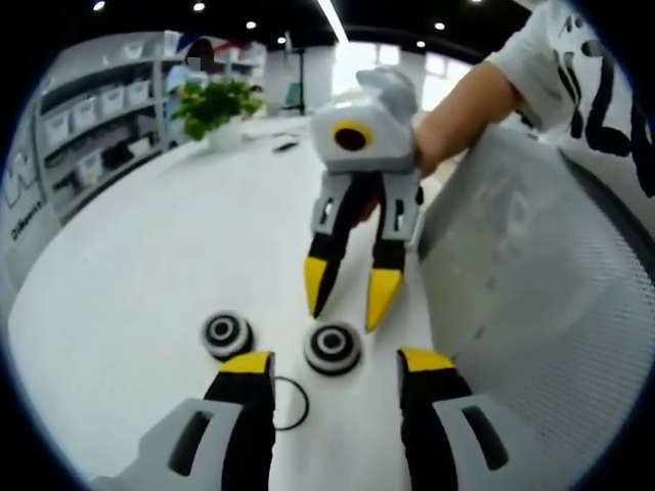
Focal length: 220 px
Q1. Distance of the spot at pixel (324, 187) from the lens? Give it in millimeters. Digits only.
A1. 194

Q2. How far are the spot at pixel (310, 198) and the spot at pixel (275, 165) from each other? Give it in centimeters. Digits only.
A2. 22.1

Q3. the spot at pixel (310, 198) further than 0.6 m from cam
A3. no

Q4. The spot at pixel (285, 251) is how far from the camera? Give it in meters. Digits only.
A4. 0.254

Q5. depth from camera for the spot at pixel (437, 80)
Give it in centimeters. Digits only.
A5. 318.4

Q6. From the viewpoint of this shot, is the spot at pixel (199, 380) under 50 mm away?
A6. no

